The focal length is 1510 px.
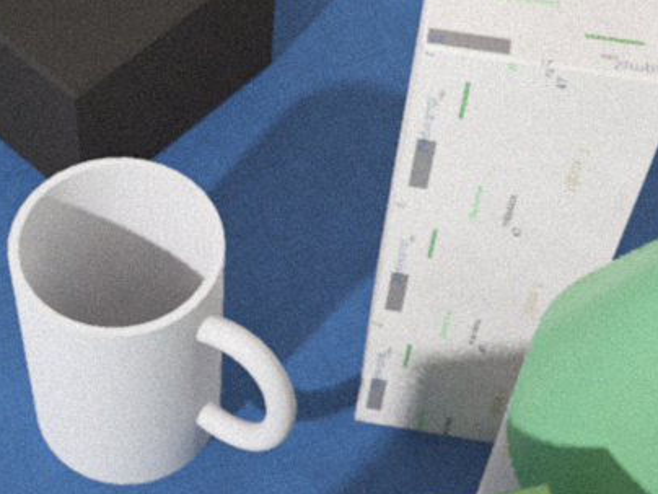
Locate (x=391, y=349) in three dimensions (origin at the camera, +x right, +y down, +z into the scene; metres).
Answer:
(0.022, 0.037, 0.551)

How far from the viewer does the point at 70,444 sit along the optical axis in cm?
55.9

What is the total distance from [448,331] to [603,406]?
0.530 ft

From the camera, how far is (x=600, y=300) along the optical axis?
0.38m

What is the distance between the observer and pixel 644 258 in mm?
371

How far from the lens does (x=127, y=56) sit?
23.43 inches

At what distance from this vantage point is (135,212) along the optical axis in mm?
548

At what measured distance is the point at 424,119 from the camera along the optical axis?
1.454 feet

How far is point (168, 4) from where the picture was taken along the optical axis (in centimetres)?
61.1

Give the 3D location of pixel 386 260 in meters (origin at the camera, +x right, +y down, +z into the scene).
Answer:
(0.019, 0.004, 0.505)

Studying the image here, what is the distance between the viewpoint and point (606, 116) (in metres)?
0.43

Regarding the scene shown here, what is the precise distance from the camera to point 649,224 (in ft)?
2.17

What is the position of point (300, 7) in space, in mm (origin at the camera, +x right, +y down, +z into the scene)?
(-14, -114, 721)
